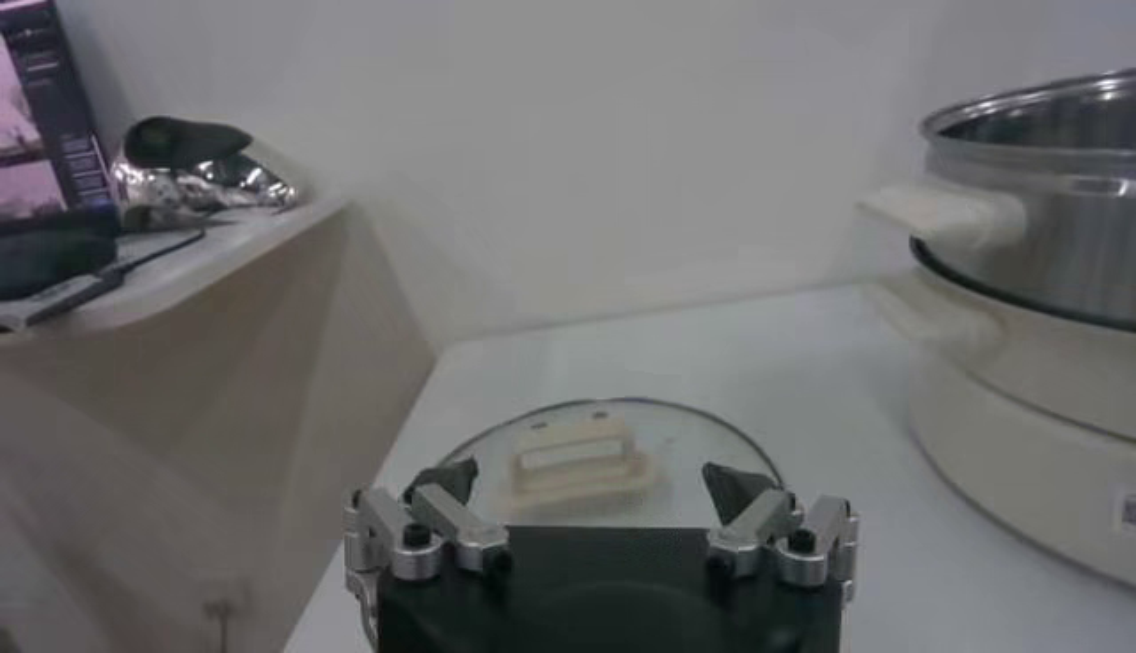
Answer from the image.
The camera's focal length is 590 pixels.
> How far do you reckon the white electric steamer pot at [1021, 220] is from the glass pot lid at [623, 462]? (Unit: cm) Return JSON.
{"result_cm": 25.6}
